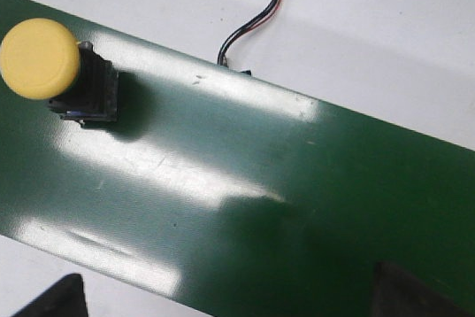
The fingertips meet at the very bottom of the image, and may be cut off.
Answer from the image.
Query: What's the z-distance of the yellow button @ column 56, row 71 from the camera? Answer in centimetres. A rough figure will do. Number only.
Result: 20
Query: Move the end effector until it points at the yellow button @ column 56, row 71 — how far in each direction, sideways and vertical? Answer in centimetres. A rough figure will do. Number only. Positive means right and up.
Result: (-8, +5)
